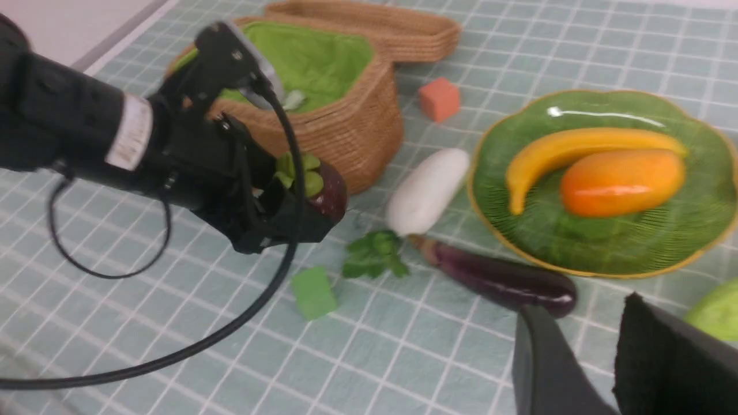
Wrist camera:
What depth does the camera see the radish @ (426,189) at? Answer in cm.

53.9 cm.

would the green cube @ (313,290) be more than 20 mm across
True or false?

True.

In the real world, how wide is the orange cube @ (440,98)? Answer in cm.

5.2 cm.

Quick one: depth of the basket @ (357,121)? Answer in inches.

21.5 in.

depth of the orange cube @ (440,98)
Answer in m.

0.650 m.

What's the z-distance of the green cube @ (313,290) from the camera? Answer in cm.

50.6 cm.

